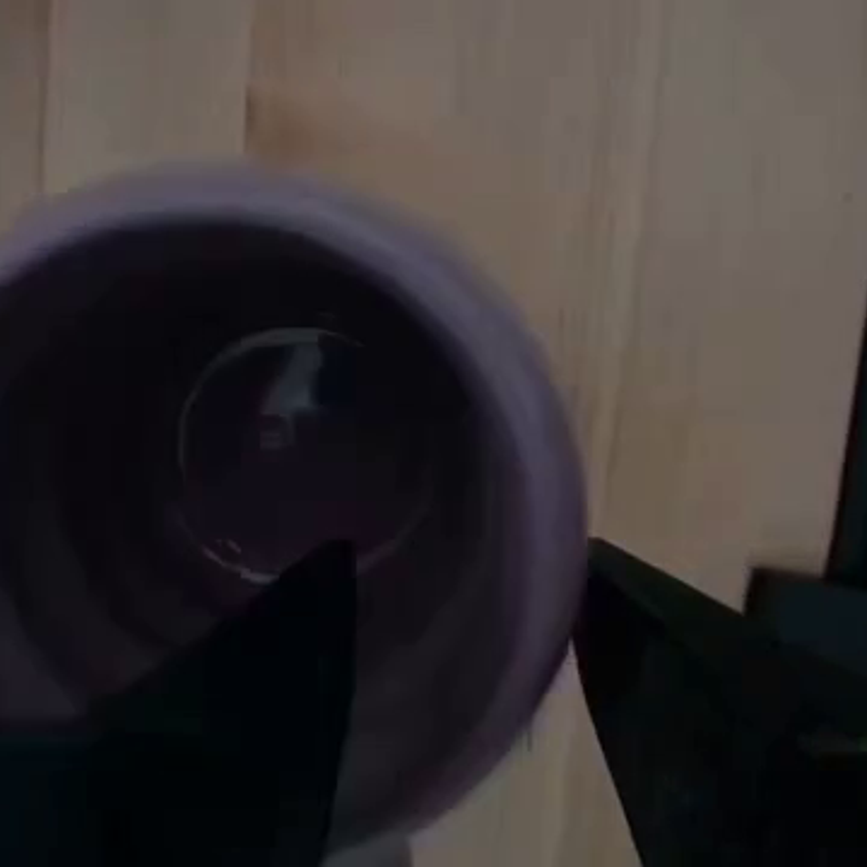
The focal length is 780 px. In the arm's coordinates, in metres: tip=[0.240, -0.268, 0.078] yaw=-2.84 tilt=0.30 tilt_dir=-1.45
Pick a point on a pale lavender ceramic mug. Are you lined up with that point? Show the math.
Pale lavender ceramic mug: pixel (220, 376)
Going straight down, the gripper lands at: (432, 514)
Gap right in the picture ≈ -0.045 m
Gap up in the picture ≈ 0.030 m
Picture right, in the arm's axes = (cos(yaw), sin(yaw)) = (cos(-2.84), sin(-2.84)) = (-0.955, -0.297)
Picture up, in the arm's axes = (-sin(yaw), cos(yaw)) = (0.297, -0.955)
Move = gap right · picture right + gap up · picture up = -0.045 · (-0.955, -0.297) + 0.030 · (0.297, -0.955) = (0.052, -0.015) m
Goal = tip + move = (0.240, -0.268) + (0.052, -0.015) = (0.292, -0.283) m
Length of the move = √(0.052² + (-0.015)²) = 0.054 m
Lined up (within 0.02 m)? 0.054 ≥ 0.02, so no
